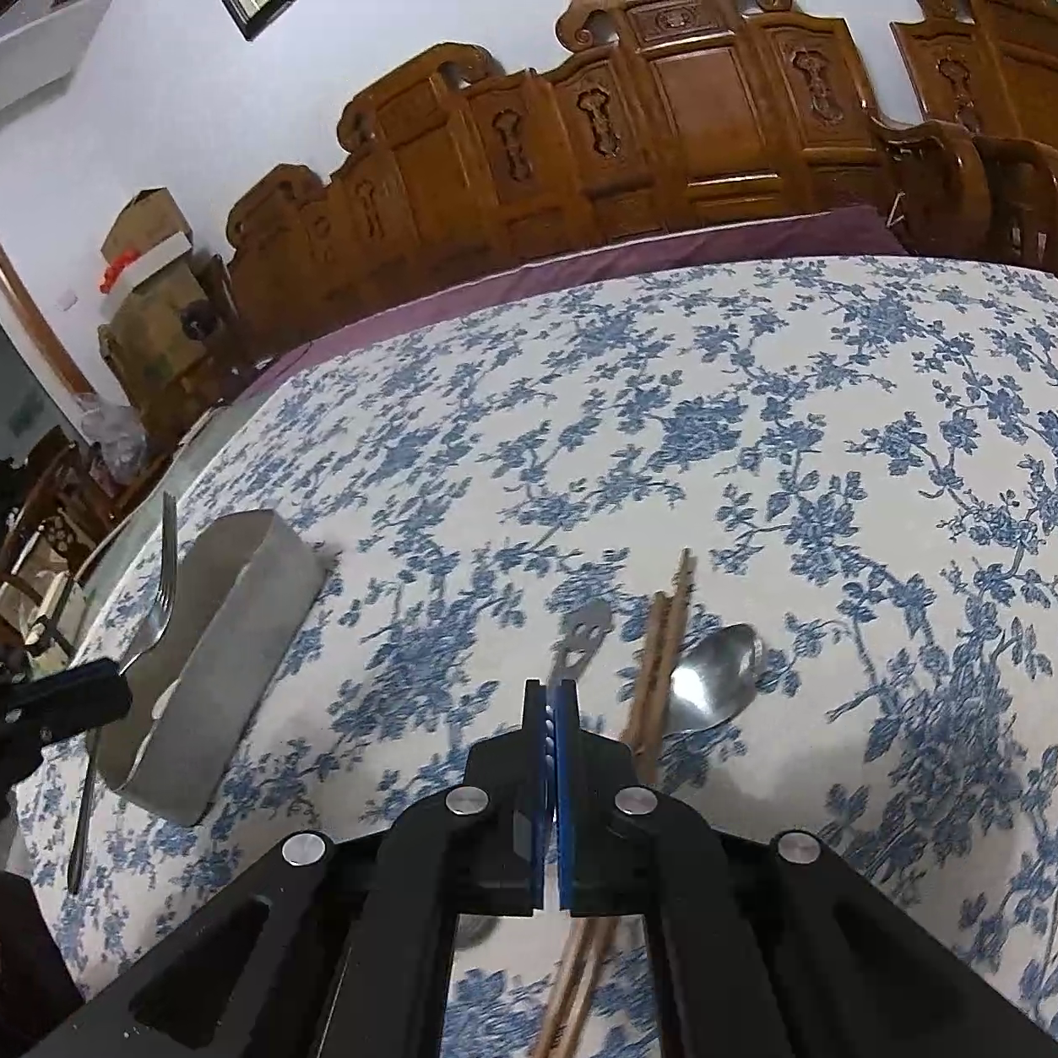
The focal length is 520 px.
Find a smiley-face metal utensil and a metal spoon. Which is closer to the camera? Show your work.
Smiley-face metal utensil: at (583, 638), depth ≈ 21.7 cm
Metal spoon: at (713, 676), depth ≈ 17.5 cm
Comparison: 17.5 < 21.7
Answer: metal spoon
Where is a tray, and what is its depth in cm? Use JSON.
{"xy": [241, 642], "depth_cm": 26.1}
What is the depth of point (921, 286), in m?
0.300
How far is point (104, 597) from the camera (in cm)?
55.9
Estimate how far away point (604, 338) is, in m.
0.397
